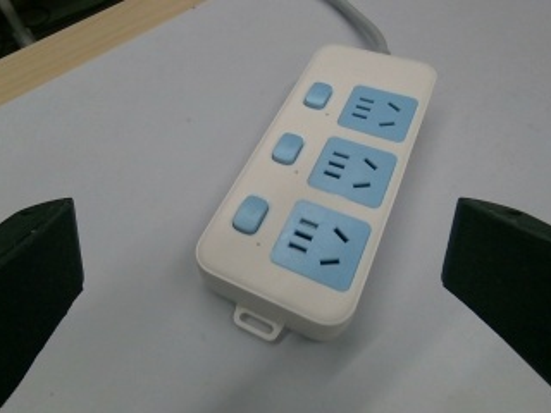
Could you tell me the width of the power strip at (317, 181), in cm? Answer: ~7.1 centimeters
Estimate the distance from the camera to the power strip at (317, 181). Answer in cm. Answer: ~17.8 centimeters
